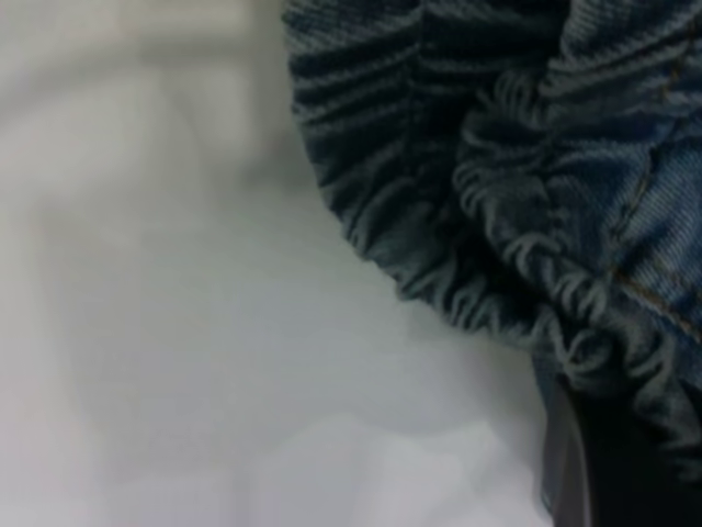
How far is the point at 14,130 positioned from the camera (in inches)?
5.58

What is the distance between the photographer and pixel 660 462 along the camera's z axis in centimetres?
9.8

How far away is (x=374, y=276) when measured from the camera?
0.157 meters

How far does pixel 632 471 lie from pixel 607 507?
0.011 m

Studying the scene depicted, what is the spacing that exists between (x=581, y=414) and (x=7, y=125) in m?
0.126

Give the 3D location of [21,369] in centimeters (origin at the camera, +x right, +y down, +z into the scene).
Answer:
(-7.7, 2.2, 15.4)

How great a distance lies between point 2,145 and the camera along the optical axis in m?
0.142

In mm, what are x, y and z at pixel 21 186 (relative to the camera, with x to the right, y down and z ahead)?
(-72, -18, 145)

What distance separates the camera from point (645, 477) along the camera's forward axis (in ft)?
0.304

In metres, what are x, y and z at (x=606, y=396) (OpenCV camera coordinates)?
(0.042, 0.022, 0.116)

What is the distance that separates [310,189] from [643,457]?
0.285 ft

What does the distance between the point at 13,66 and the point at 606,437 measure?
0.132 metres

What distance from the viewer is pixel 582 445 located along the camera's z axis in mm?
101

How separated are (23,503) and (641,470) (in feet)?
0.461

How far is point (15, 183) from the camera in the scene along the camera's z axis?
145 mm

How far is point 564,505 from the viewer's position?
0.118 metres

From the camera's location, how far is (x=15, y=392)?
6.11 inches
